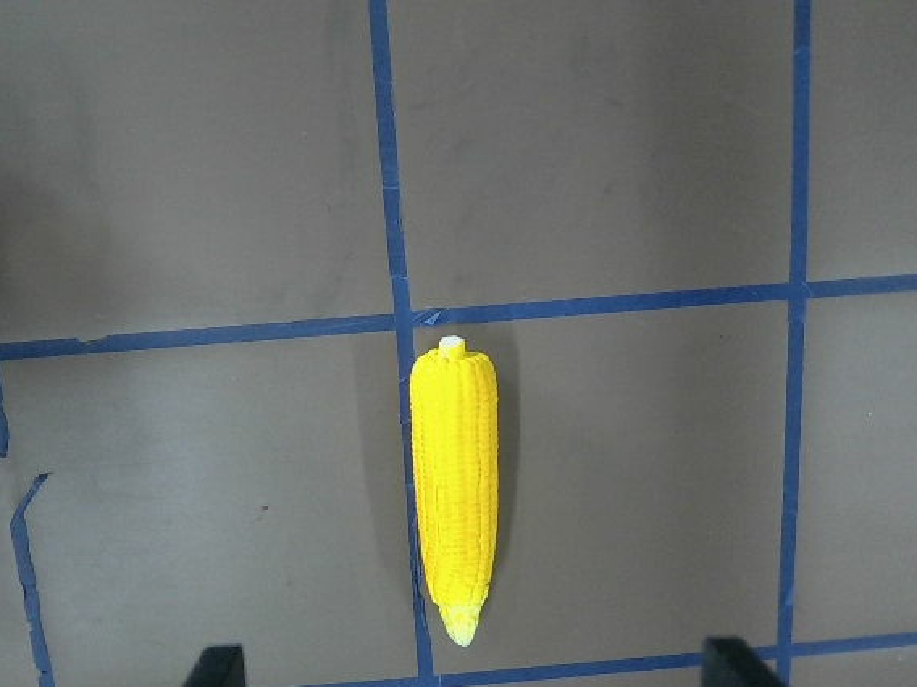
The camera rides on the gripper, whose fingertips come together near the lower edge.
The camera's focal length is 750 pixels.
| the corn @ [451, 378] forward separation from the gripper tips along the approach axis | 25 centimetres. |
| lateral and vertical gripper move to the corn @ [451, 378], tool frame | 1 centimetre right, 4 centimetres up. |
